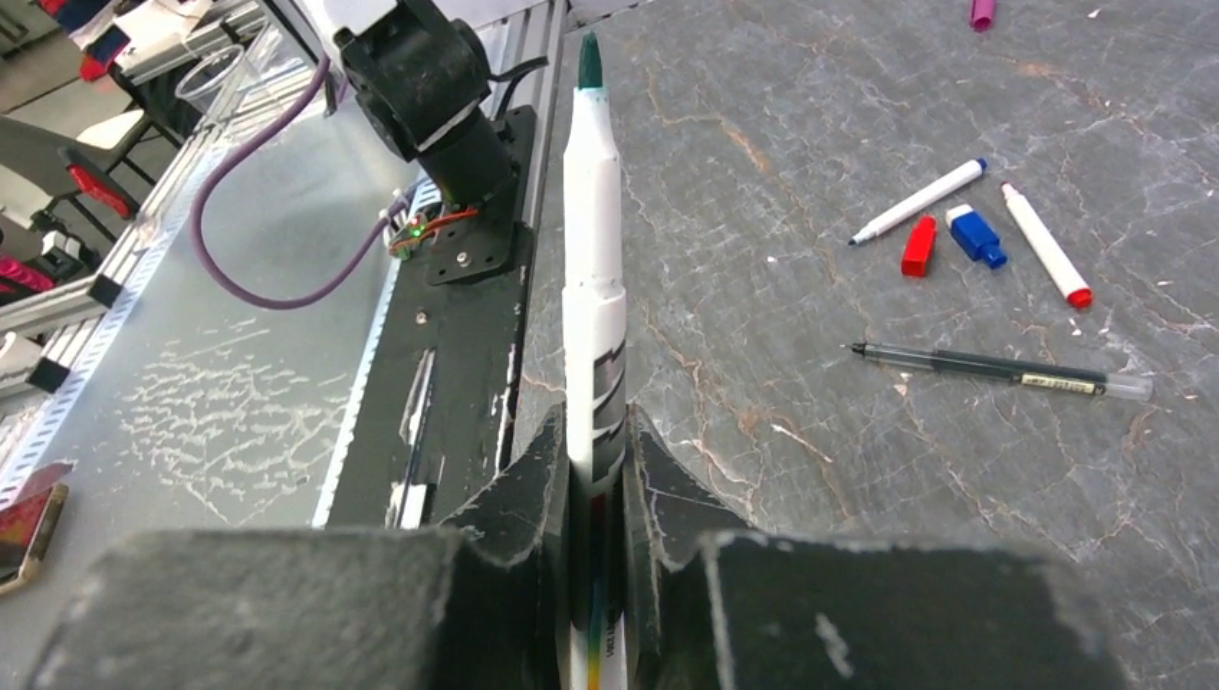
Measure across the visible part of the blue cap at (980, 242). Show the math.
Physical span ≈ 4.0 cm
Opposite edges: (952, 209), (1001, 266)
Span in the image = sqrt((1001 - 952)^2 + (266 - 209)^2) = 75 px
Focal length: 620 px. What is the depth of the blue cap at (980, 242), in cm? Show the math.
Depth = focal length * physical span / span in the image = 620 * 4.0 / 75 = 33.1 cm
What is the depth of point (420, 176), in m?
0.570
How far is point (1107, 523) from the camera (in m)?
0.234
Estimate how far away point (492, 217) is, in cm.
47.4
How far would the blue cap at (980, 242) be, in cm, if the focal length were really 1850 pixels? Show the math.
Depth = focal length * physical span / span in the image = 1850 * 4.0 / 75 = 98.7 cm
